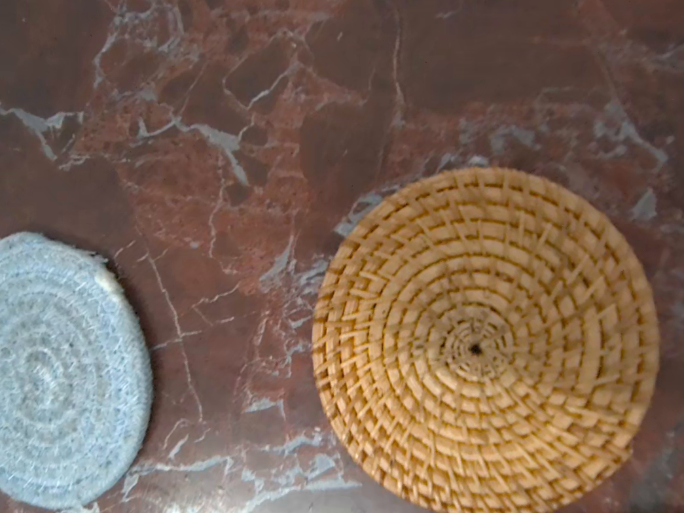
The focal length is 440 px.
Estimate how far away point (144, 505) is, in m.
0.184
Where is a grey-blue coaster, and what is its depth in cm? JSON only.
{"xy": [42, 352], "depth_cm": 18.5}
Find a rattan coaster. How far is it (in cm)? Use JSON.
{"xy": [488, 338], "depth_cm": 14.2}
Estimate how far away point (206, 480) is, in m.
0.176
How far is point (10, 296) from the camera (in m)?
0.189
